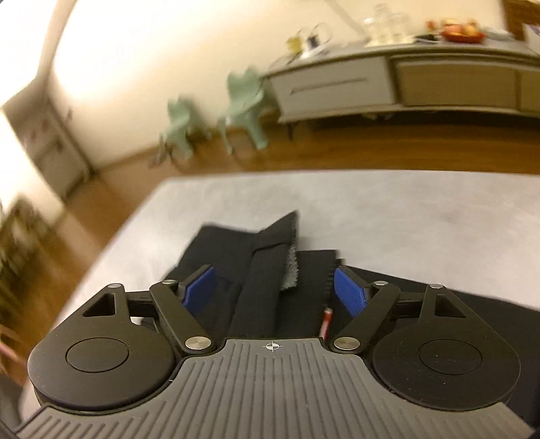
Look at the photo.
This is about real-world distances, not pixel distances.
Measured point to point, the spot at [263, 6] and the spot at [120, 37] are 149.9 centimeters apart.
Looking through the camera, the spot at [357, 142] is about 118.6 centimeters away.
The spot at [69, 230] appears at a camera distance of 223.9 centimeters.
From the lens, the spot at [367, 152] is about 109.6 centimeters away.
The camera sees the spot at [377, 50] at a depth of 84.5 centimeters.
